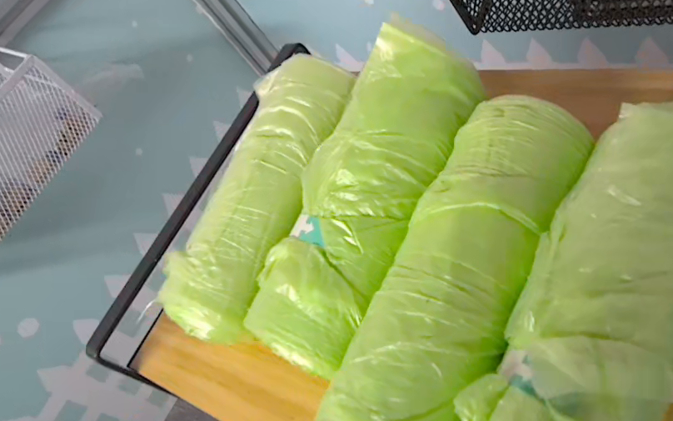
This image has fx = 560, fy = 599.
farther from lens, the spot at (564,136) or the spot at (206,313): The spot at (206,313).
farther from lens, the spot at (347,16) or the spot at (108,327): The spot at (347,16).
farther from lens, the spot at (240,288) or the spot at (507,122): The spot at (240,288).
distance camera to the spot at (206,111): 85.5cm.
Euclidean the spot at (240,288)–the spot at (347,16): 52.9cm.
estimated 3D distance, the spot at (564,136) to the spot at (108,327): 24.3cm.
